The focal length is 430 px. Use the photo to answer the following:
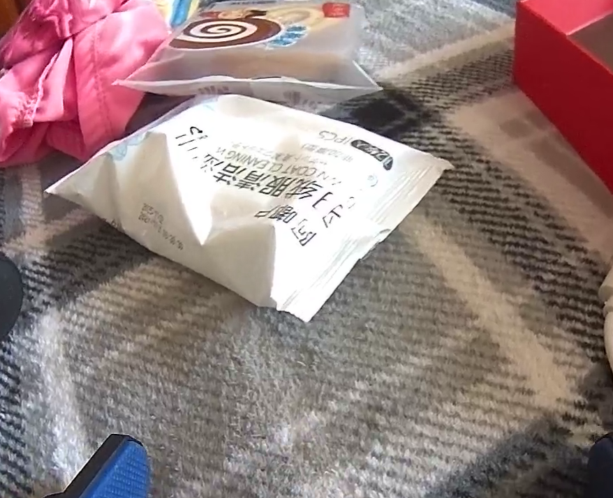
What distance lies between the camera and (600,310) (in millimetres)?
106

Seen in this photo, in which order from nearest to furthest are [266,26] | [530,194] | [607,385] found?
[607,385] < [530,194] < [266,26]

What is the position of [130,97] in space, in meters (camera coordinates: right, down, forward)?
(-0.080, -0.067, 0.180)

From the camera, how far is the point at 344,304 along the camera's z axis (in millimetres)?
127

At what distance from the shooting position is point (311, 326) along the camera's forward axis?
4.96 inches

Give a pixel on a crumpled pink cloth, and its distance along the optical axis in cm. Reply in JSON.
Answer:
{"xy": [70, 81], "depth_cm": 17.1}

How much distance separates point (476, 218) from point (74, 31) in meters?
0.189

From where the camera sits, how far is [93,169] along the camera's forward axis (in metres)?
0.154

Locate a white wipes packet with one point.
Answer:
[259, 199]

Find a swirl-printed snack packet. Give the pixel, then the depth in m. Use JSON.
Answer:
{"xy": [259, 49], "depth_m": 0.174}

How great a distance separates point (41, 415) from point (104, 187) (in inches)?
3.27

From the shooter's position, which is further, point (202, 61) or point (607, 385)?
point (202, 61)

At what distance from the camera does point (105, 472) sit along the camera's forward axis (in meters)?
0.079

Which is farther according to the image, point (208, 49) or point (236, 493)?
point (208, 49)

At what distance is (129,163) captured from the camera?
0.497 ft

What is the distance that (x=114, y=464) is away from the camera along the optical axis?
0.270 feet

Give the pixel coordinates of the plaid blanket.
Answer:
(342, 388)

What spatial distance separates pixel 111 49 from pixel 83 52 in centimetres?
1.4

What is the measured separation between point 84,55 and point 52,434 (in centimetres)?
15.3

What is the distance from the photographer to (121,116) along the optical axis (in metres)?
0.181

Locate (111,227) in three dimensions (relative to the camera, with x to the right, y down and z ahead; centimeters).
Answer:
(-7.7, -0.9, 16.2)
